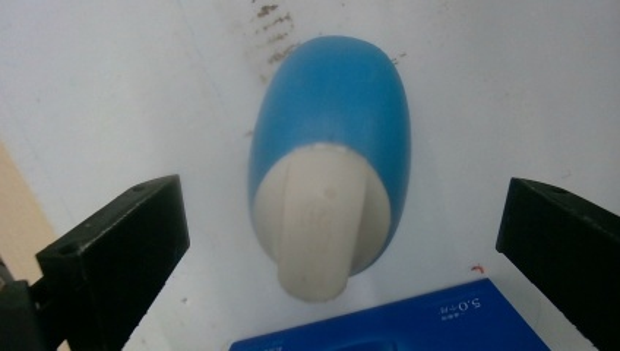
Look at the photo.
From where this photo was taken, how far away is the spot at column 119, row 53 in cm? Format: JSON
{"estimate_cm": 25.5}
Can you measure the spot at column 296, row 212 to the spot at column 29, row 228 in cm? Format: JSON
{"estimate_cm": 35.0}
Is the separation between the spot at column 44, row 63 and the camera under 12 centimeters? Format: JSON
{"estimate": false}
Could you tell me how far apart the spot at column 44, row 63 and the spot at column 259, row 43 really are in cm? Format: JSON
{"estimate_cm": 18.3}
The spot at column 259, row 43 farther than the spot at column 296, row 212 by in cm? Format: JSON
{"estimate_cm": 17.5}
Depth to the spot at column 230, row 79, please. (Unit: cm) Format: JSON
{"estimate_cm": 25.2}
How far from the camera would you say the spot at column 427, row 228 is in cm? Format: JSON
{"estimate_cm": 26.4}
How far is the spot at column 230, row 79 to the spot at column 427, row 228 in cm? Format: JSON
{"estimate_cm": 20.2}
